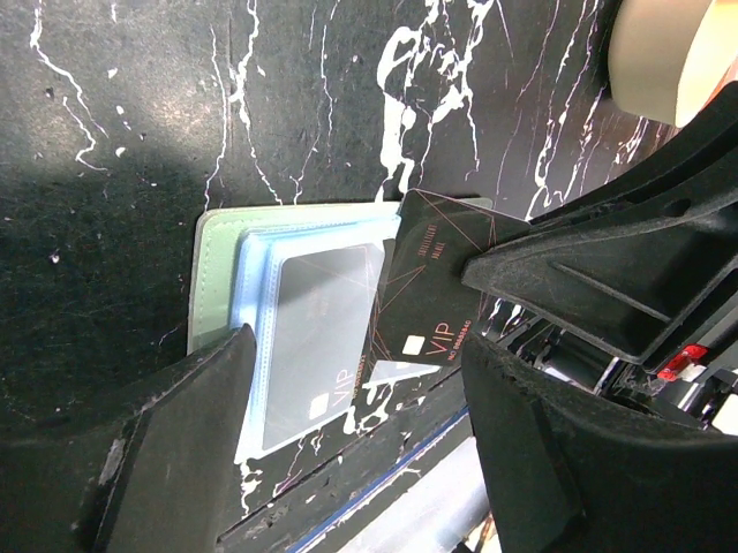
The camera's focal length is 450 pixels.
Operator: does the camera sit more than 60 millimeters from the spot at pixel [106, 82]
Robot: yes
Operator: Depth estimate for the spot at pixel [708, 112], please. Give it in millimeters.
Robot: 166 millimeters
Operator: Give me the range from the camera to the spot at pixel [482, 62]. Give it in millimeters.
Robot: 180 millimeters
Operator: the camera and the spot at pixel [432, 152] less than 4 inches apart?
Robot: no
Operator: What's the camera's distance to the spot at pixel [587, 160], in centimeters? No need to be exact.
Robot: 31 centimeters
